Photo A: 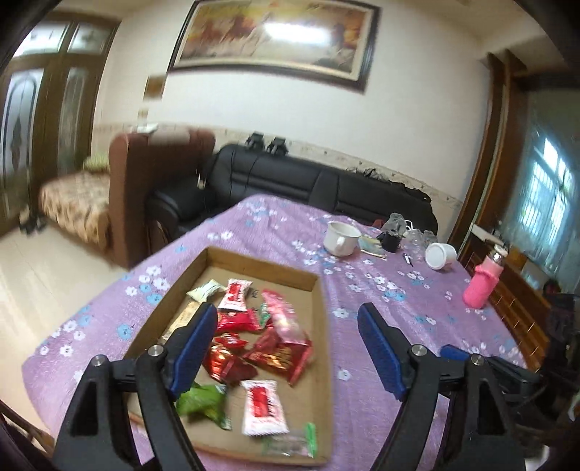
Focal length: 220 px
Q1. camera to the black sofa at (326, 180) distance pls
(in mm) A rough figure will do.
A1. Around 1520mm

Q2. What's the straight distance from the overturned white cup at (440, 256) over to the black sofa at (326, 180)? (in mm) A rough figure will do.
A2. Around 1084mm

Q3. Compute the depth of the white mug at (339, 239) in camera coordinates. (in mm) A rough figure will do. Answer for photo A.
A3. Around 488mm

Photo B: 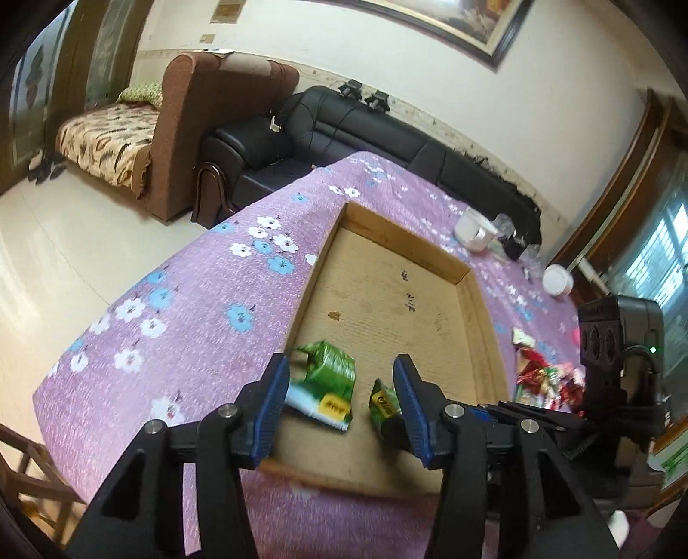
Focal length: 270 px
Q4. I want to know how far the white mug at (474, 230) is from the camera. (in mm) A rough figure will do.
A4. Around 452mm

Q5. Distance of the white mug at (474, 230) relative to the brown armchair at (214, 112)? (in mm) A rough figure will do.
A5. Around 1225mm

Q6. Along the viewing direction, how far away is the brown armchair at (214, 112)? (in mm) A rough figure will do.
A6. Around 940mm

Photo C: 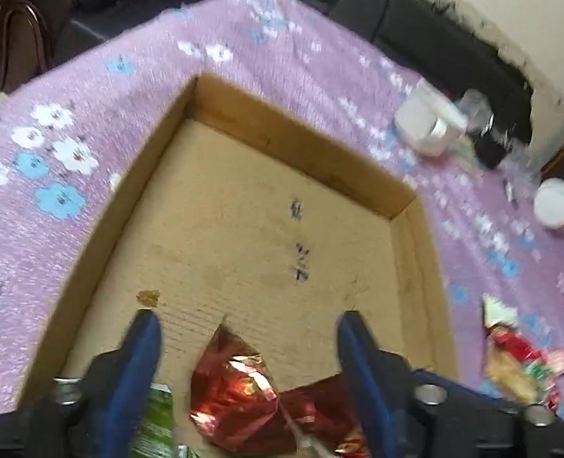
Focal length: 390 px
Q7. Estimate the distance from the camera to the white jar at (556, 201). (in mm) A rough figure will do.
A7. Around 576mm

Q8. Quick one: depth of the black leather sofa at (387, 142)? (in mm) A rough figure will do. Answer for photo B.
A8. Around 1324mm

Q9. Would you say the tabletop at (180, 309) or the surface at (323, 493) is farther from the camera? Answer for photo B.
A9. The tabletop at (180, 309)

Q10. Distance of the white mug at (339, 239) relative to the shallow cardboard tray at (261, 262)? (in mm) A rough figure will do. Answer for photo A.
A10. Around 201mm

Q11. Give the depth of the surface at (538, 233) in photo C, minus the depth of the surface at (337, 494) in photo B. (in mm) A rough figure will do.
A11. 434mm

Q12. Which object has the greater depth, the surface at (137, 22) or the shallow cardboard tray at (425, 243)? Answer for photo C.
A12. The surface at (137, 22)

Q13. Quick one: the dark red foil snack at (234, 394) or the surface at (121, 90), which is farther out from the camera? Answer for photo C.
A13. The surface at (121, 90)

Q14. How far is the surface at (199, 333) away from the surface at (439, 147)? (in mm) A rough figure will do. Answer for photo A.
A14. Around 2082mm

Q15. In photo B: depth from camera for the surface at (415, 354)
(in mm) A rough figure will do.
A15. Around 234mm

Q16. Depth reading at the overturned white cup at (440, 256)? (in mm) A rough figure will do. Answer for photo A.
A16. Around 573mm

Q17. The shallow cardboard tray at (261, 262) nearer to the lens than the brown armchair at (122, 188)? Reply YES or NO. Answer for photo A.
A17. YES

